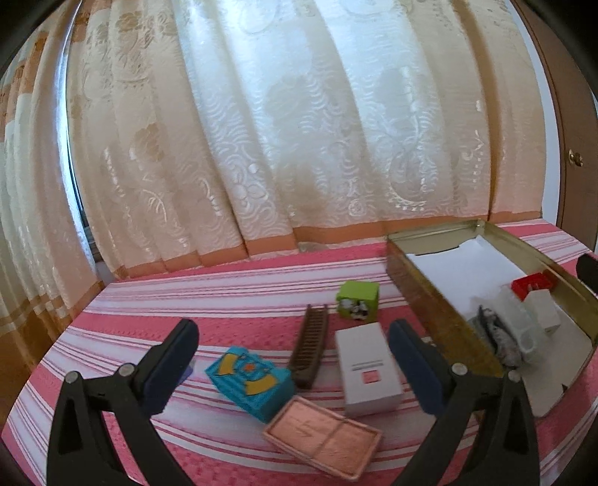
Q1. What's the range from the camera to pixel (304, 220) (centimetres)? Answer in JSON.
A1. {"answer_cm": 39.9}

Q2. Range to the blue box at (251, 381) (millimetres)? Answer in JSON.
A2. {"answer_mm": 152}

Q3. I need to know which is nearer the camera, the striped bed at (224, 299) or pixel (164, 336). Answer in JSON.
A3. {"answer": "pixel (164, 336)"}

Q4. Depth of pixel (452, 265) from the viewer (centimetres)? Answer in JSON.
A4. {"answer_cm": 26.5}

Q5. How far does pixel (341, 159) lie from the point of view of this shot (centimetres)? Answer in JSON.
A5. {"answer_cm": 32.1}

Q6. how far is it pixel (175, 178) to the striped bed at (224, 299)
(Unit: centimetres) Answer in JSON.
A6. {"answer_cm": 22.1}

